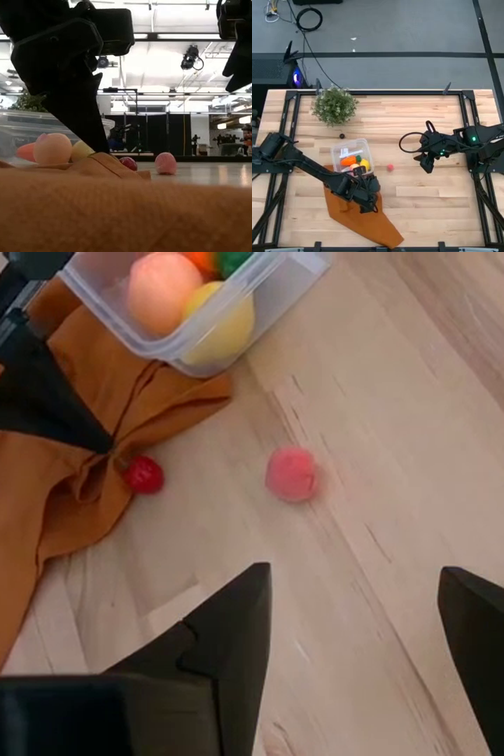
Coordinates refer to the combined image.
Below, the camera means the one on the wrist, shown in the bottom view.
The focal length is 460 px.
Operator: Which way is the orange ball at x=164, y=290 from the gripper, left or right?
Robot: left
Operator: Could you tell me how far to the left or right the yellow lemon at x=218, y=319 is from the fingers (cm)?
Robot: left 6.0 centimeters
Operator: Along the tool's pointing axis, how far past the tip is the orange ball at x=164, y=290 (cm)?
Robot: about 22.6 centimeters
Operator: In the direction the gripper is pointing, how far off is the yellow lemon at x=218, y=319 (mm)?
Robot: about 180 millimeters
